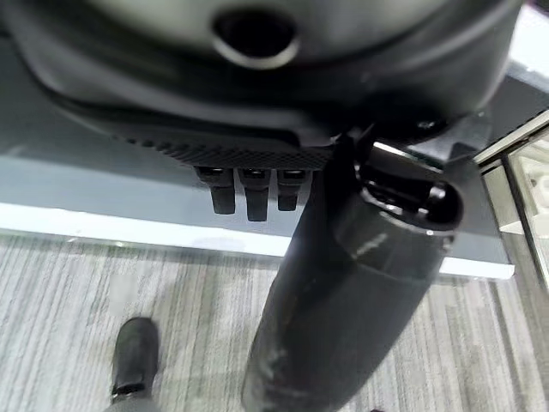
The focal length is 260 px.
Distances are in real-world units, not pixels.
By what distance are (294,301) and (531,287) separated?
1130 millimetres

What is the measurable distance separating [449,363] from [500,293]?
0.996ft

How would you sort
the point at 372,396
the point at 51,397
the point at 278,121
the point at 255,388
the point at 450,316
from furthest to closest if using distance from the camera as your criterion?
the point at 450,316, the point at 372,396, the point at 51,397, the point at 255,388, the point at 278,121

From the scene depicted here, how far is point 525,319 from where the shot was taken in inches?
31.26

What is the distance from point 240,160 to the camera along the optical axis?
75 millimetres

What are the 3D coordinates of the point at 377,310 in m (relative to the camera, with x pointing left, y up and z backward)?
(-0.021, -0.022, -0.061)

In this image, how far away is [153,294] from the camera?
521mm

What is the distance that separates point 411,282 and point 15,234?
26.80 inches

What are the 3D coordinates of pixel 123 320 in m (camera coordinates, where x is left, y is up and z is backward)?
(0.309, -0.196, -0.491)

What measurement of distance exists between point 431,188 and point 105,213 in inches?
20.45

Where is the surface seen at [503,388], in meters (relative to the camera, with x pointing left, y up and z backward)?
(-0.589, -0.465, -0.696)

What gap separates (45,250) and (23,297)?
0.287 feet

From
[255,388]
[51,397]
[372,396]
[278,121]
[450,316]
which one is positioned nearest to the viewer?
[278,121]

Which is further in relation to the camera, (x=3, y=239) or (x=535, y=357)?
(x=535, y=357)

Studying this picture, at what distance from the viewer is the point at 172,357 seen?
0.496 m

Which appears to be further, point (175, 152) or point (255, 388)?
point (255, 388)

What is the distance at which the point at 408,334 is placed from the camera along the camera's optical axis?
0.671 metres

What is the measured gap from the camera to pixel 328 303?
6.4cm

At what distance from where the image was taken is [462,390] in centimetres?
66.1

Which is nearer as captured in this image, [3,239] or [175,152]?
[175,152]

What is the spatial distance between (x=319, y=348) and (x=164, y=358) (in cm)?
53.6

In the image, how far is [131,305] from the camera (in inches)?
19.81

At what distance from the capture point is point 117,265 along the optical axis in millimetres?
519
